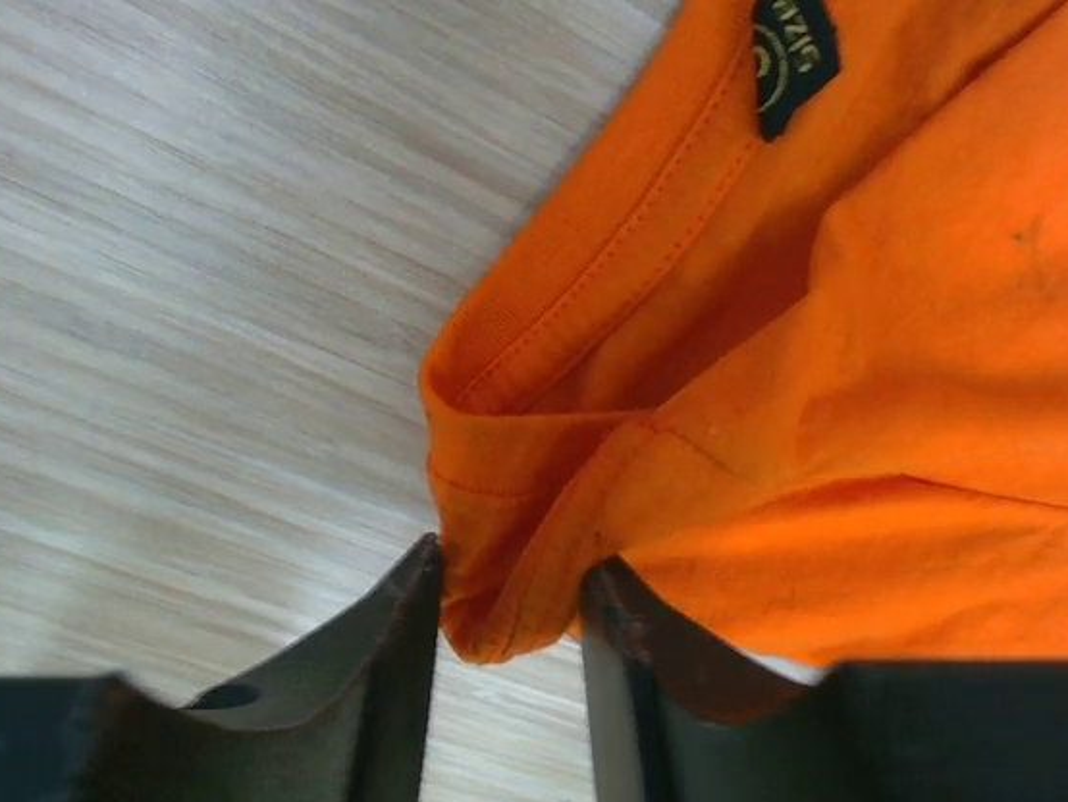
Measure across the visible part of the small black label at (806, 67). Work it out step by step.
True size ≈ 1.3 cm
Opposite edges: (757, 70), (838, 66)
Size in the image = √((838 - 757)² + (70 - 66)²) = 81 px
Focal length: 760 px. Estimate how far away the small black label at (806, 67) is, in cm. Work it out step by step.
Distance from the camera = focal length · true size / size in the image = 760 · 1.3 / 81 = 12.2 cm
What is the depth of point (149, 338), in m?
0.139
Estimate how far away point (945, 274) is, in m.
0.134
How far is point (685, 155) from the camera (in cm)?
12.4
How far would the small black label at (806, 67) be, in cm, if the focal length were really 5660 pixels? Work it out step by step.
Distance from the camera = focal length · true size / size in the image = 5660 · 1.3 / 81 = 90.8 cm
